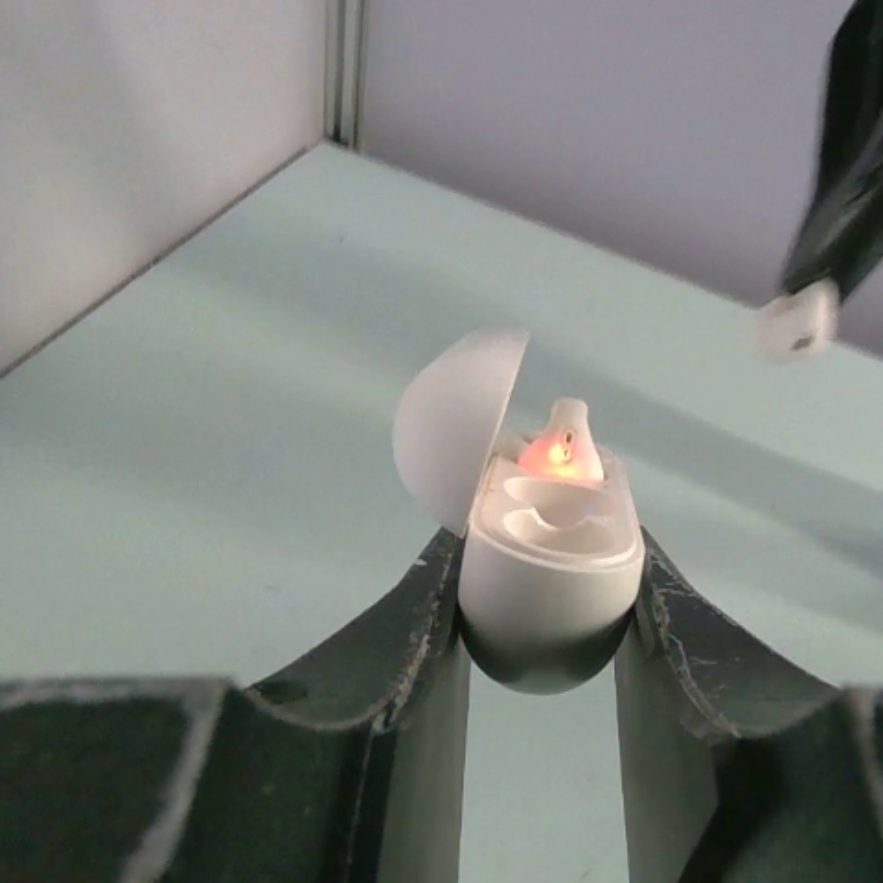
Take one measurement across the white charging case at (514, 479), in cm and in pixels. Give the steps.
Actual span: about 5.0 cm
Edge pixels: (459, 340), (593, 675)
Span in pixels = sqrt((593 - 459)^2 + (675 - 340)^2) = 361 px
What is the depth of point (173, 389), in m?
0.55
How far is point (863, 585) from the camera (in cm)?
57.8
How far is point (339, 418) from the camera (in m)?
0.57
